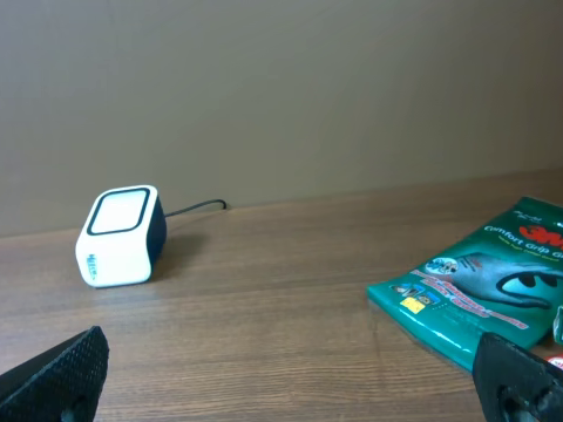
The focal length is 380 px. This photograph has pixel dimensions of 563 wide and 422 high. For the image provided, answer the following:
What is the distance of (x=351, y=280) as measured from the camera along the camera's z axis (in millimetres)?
419

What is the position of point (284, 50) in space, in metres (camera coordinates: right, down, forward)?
(0.005, -0.228, 0.539)

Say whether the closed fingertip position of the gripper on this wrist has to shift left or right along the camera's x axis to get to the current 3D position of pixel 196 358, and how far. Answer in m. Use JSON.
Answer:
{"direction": "left", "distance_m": 0.080}

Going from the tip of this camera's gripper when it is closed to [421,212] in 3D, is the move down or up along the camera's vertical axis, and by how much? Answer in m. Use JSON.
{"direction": "up", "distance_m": 0.032}

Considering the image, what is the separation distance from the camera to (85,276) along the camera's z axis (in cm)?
47.6

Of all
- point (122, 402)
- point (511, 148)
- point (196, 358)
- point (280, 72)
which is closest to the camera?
point (122, 402)

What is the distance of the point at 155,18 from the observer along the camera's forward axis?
1.714ft

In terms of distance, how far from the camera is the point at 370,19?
1.705ft

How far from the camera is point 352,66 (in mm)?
547

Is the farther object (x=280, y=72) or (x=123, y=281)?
(x=280, y=72)

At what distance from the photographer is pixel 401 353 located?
1.049 feet

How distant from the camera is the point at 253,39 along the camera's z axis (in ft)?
1.748

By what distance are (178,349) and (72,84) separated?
429 millimetres

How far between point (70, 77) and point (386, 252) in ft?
1.668

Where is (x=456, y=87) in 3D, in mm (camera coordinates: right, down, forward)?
(262, -184, 557)

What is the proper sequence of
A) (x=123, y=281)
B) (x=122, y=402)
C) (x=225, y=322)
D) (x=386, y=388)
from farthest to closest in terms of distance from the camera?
(x=123, y=281) → (x=225, y=322) → (x=122, y=402) → (x=386, y=388)

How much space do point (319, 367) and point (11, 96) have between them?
58.6 cm

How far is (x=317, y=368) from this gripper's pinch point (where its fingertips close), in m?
0.247

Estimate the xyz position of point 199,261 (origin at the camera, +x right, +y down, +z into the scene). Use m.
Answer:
(-0.106, 0.067, 0.503)

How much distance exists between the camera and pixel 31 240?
0.642 meters

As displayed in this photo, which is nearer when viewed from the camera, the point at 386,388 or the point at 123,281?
the point at 386,388

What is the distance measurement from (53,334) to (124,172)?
0.285 metres

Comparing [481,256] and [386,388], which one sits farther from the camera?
[481,256]

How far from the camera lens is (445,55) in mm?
539

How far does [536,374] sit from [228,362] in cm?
30.6

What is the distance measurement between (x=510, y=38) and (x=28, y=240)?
2.671 feet

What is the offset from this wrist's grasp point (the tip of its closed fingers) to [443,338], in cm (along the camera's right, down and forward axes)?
(13.2, 7.0, 21.4)
